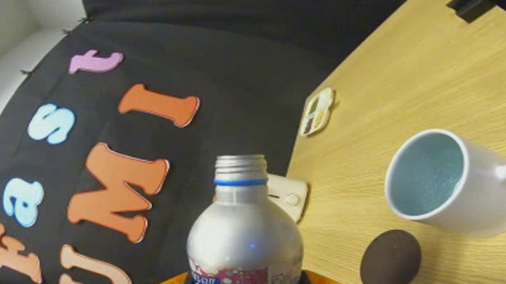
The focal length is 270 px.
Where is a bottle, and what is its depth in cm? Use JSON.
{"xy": [244, 239], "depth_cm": 11.5}
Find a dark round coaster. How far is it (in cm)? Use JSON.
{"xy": [392, 272], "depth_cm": 20.3}
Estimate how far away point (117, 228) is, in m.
0.758
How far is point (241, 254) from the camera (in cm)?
11.3
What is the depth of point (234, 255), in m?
0.113
